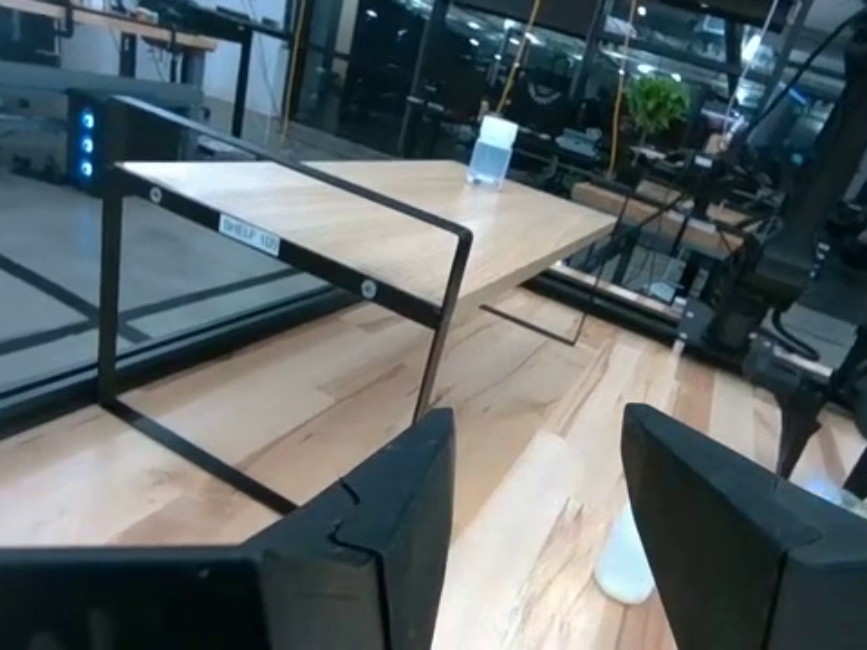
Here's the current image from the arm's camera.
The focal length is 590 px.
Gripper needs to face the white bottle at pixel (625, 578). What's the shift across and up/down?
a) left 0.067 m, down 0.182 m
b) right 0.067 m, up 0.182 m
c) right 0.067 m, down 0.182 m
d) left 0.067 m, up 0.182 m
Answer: c
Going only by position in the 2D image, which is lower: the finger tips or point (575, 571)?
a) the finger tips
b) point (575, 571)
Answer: b
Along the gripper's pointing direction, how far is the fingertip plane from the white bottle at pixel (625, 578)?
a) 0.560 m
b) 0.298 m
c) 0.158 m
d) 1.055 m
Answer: c
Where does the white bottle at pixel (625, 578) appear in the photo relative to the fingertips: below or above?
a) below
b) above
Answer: a
